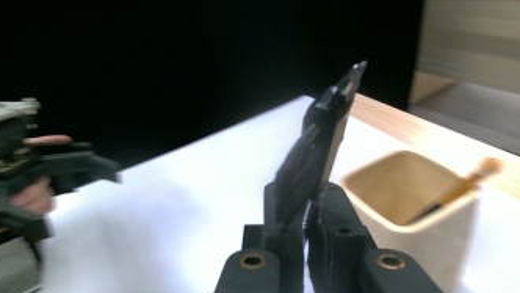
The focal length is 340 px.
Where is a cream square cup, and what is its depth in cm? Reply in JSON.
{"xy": [393, 187], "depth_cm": 30.6}
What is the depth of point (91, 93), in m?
0.789
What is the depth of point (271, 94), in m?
1.013
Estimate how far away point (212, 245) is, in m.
0.395
